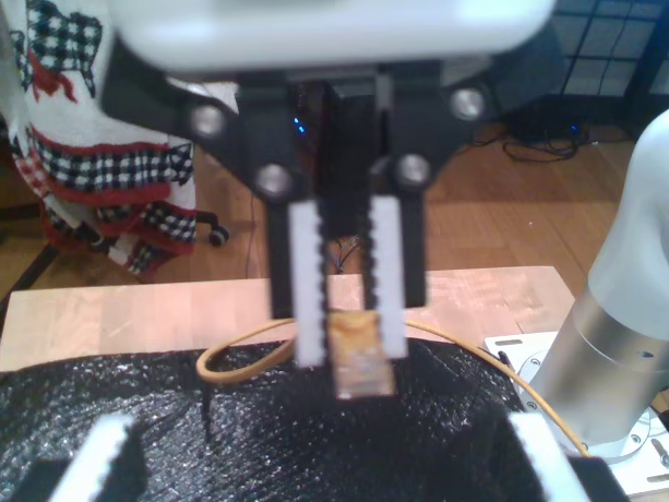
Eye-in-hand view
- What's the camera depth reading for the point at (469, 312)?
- 28.2 in.
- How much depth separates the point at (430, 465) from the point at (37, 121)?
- 18.3 in.
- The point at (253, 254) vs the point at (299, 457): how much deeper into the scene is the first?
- 53.1 in.
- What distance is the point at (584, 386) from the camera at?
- 22.3 in.
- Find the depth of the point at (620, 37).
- 92.5 in.
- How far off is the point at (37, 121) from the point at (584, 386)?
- 31.2 in.
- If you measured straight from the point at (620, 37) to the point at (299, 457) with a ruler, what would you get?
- 91.2 in.
